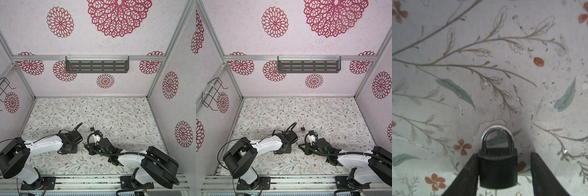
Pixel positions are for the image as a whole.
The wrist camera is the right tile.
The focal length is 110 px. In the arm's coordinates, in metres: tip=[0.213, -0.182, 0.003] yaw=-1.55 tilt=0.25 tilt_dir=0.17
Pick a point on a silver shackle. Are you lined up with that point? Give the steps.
Silver shackle: pixel (496, 134)
Where the gripper would land: (505, 160)
Offset right in the picture ≈ -0.008 m
Offset up in the picture ≈ 0.021 m
Picture right, in the arm's axes = (cos(yaw), sin(yaw)) = (cos(-1.55), sin(-1.55)) = (0.021, -1.000)
Picture up, in the arm's axes = (-sin(yaw), cos(yaw)) = (1.000, 0.021)
Move = offset right × picture right + offset up × picture up = -0.008 × (0.021, -1.000) + 0.021 × (1.000, 0.021) = (0.021, 0.008) m
Target = tip + move = (0.213, -0.182) + (0.021, 0.008) = (0.234, -0.174) m
Length of the move = √(0.021² + 0.008²) = 0.022 m
Lined up (within 0.02 m)? 0.022 ≥ 0.02, so no
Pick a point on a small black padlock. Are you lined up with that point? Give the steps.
Small black padlock: pixel (497, 169)
Where the gripper would land: (505, 160)
Offset right in the picture ≈ -0.006 m
Offset up in the picture ≈ 0.001 m
Picture right, in the arm's axes = (cos(yaw), sin(yaw)) = (cos(-1.55), sin(-1.55)) = (0.021, -1.000)
Picture up, in the arm's axes = (-sin(yaw), cos(yaw)) = (1.000, 0.021)
Move = offset right × picture right + offset up × picture up = -0.006 × (0.021, -1.000) + 0.001 × (1.000, 0.021) = (0.001, 0.006) m
Target = tip + move = (0.213, -0.182) + (0.001, 0.006) = (0.214, -0.176) m
Length of the move = √(0.001² + 0.006²) = 0.006 m
Lined up (within 0.02 m)? 0.006 < 0.02, so yes
